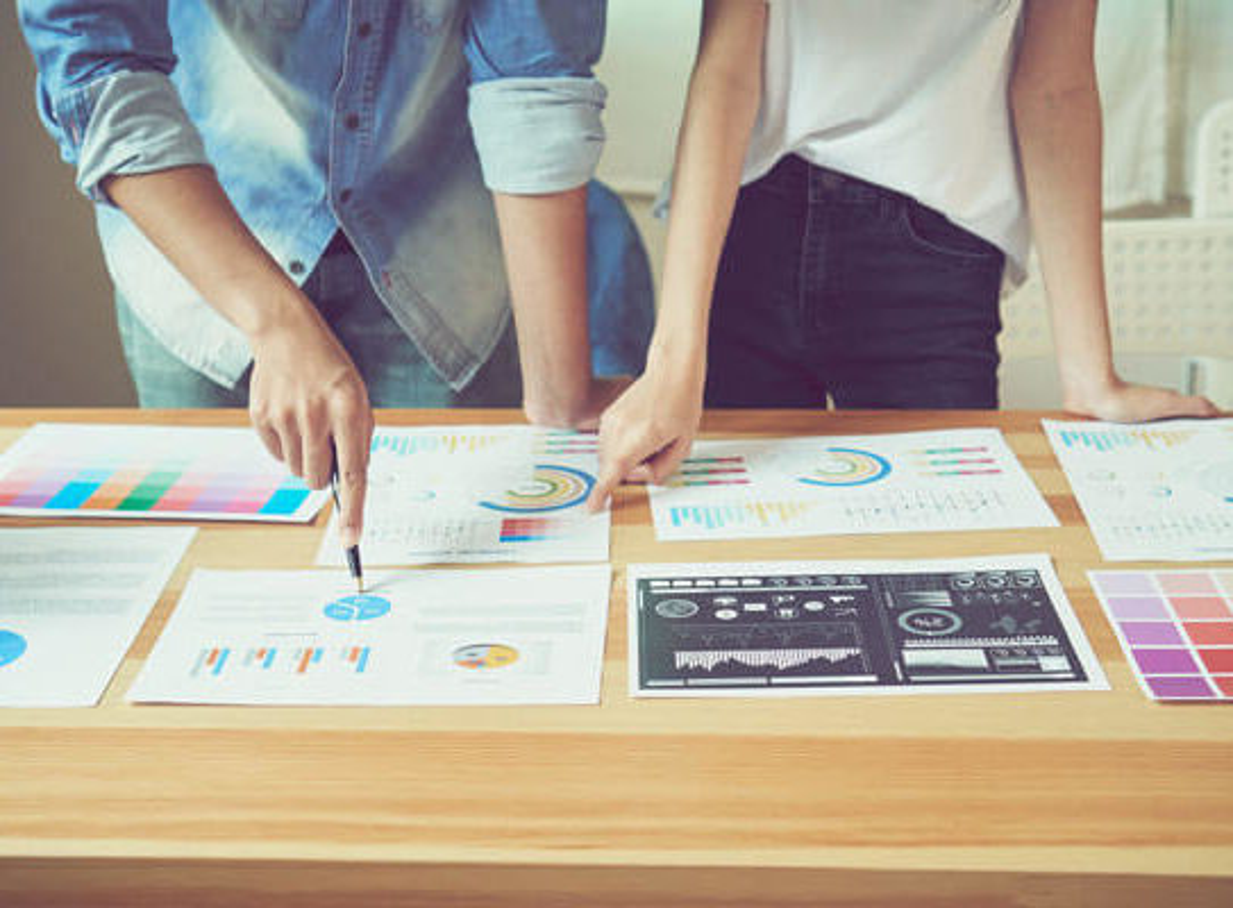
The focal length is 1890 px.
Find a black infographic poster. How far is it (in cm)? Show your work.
Pixel: (857, 629)
Opposite edges: (634, 629), (1079, 629)
Apparent size = 1079 − 634 = 445 px
Real size ≈ 31.8 cm
Depth = focal length × real size ÷ apparent size = 1890 × 31.8 ÷ 445 = 135.1 cm
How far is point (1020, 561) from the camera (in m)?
1.44
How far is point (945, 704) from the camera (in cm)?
126.7
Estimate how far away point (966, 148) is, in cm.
178.9
